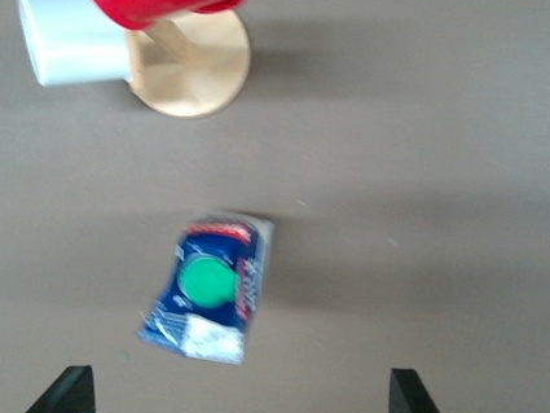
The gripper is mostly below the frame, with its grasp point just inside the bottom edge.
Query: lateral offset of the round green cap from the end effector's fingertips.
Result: 3.2 cm left.
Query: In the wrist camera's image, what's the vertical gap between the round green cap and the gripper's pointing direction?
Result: 0.2 cm up.
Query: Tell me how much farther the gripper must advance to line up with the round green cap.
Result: 16.2 cm.
